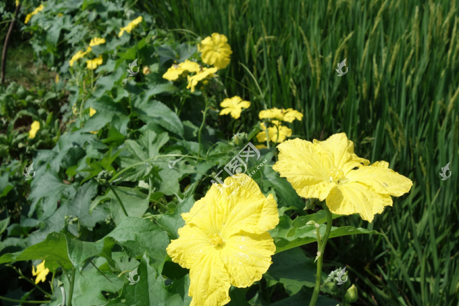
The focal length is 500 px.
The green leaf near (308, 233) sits 38.9 centimeters from the camera.
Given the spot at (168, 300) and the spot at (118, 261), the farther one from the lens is the spot at (118, 261).
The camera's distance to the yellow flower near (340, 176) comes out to 36.7 centimeters.
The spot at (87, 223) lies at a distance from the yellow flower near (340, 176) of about 32.6 centimeters.
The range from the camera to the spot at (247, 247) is 35.3 centimeters.
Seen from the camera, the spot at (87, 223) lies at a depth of 57.0 centimeters.
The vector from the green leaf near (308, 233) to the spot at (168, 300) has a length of 11.9 centimeters.
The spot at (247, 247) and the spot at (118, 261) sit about 17.5 centimeters from each other.
